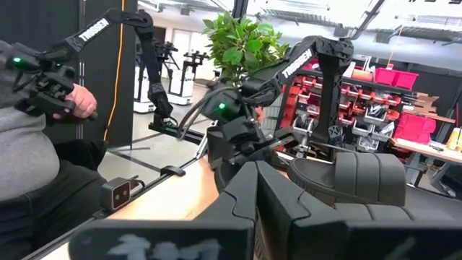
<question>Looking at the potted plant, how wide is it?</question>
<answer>~6.7 inches</answer>
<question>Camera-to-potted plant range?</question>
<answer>~21.1 inches</answer>
